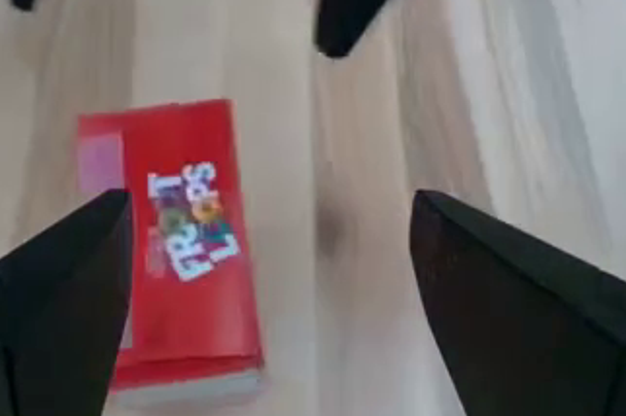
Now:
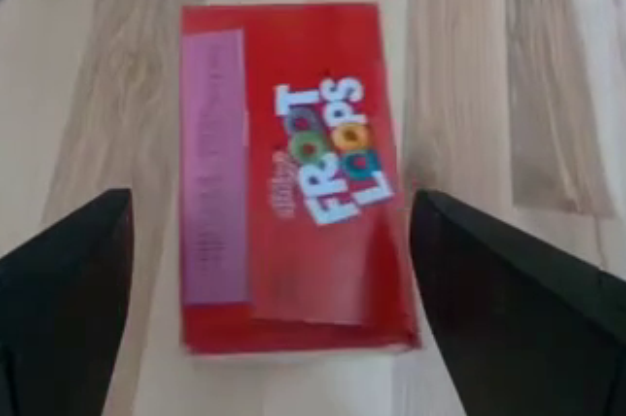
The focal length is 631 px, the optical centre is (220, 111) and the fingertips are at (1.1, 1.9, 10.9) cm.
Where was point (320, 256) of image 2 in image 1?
[184, 305]
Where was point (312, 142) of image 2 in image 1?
[176, 216]
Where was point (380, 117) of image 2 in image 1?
[230, 192]
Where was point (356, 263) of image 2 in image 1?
[213, 308]
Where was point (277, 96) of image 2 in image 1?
[148, 182]
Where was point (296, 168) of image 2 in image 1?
[164, 237]
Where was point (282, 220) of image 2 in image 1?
[155, 279]
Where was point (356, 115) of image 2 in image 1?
[211, 192]
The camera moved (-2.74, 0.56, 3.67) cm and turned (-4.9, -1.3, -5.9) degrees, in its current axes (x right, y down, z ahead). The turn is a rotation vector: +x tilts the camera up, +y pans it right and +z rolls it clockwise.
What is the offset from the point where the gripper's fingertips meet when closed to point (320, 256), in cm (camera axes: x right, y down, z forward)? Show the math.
Same point in image 1: (184, 305)
Lens distortion: small
Corrected for the turn = (184, 305) rotated by (4.9, 1.3, 5.9) degrees = (182, 243)
Disparity in x = 182 − 320 = -138 px
Pixels from centre = 182 − 220 = -38 px
Depth = (focal length × move right − pixels from centre × move ahead) ÷ disparity = (631 × (-2.74) − (-38) × 3.67) ÷ (-138) = (-1728.94 − (-139.46)) ÷ (-138) = -1589.48 ÷ (-138) = 11.5 cm
Right of the camera = (x − centre x) × depth ÷ focal length = (320 − 220) × 11.5 ÷ 631 = 1.8 cm
Down from the camera = (y − centre y) × depth ÷ focal length = (256 − 111) × 11.5 ÷ 631 = 2.6 cm
Offset = (right, down, depth) − fingertips = (1.8, 2.6, 11.5) − (1.1, 1.9, 10.9) = (0.7, 0.7, 0.6) cm
Between the fingers? yes
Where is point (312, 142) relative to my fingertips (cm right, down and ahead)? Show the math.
Same point in image 1: (176, 216)
Lens distortion: small
Corrected for the turn = (176, 216) rotated by (4.9, 1.3, 5.9) degrees = (183, 157)
Disparity in x = 183 − 312 = -129 px
Pixels from centre = 183 − 220 = -37 px
Depth = (focal length × move right − pixels from centre × move ahead) ÷ disparity = (631 × (-2.74) − (-37) × 3.67) ÷ (-129) = (-1728.94 − (-135.79)) ÷ (-129) = -1593.15 ÷ (-129) = 12.4 cm
Right of the camera = (x − centre x) × depth ÷ focal length = (312 − 220) × 12.4 ÷ 631 = 1.8 cm
Down from the camera = (y − centre y) × depth ÷ focal length = (142 − 111) × 12.4 ÷ 631 = 0.6 cm
Offset = (right, down, depth) − fingertips = (1.8, 0.6, 12.4) − (1.1, 1.9, 10.9) = (0.7, -1.3, 1.5) cm
Between the fingers? no
